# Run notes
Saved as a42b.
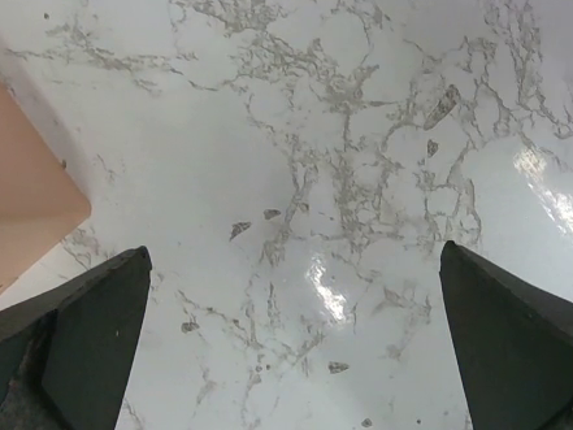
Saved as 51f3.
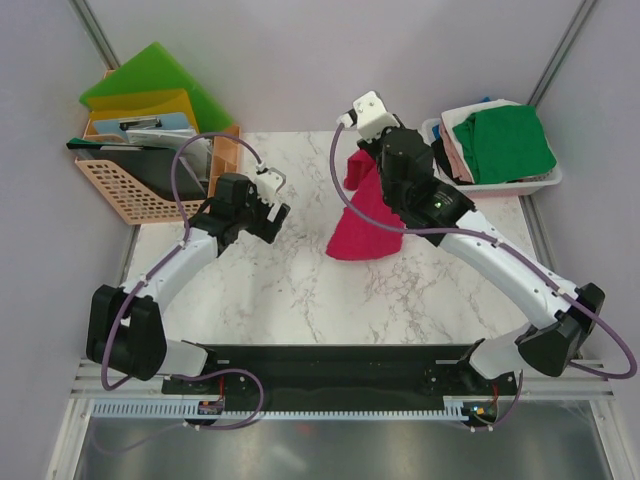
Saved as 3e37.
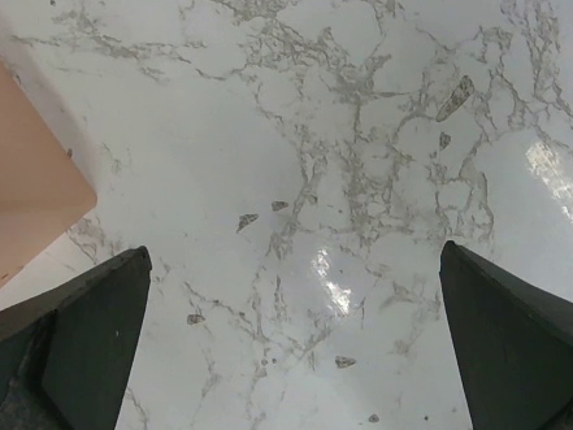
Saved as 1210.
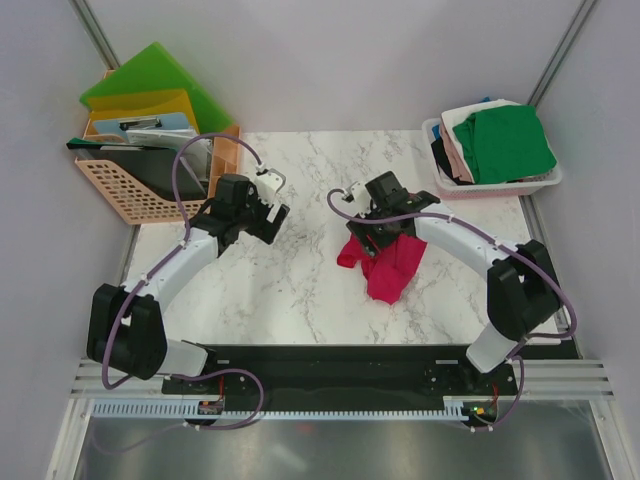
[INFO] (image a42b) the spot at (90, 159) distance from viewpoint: 295 mm
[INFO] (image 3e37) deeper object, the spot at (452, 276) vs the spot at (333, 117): the spot at (333, 117)
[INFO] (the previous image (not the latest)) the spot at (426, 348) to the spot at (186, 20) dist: 218 mm
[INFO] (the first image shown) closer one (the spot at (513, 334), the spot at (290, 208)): the spot at (513, 334)
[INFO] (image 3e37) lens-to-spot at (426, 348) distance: 264 mm
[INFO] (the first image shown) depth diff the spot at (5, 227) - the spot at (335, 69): -40 mm
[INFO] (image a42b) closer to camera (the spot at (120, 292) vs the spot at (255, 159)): the spot at (120, 292)
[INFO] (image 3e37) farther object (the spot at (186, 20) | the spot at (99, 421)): the spot at (186, 20)
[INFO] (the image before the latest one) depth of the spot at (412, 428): 269 mm
